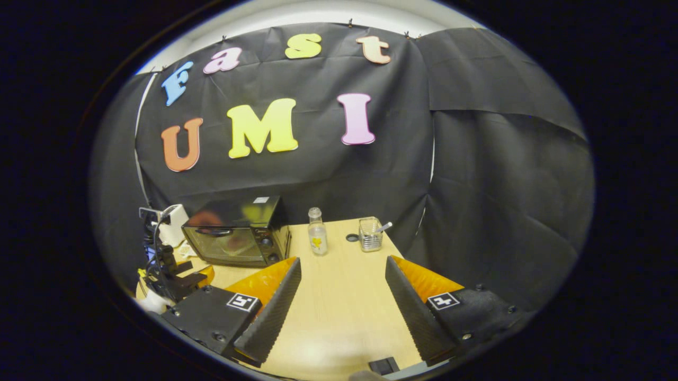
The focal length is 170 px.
Find the distance between point 348,261 and the camera. Measure in m. Just the number. -> 0.512
How far apart, point to point, are point 375,220 and point 233,103? Measure in m. Just the number. -> 0.908
Please identify which of point 379,153 and point 375,220 is nearest the camera. -> point 375,220
What depth would a depth sensor at the camera report for point 447,102? Measure in m. Just the number. -> 0.617
Length of the straight line joining point 447,102 and point 379,153? Measure in m. Just the number. -> 0.501
How far does point 291,183 lie from the point of view of this shot? Measure in m. Just the number. -> 0.790
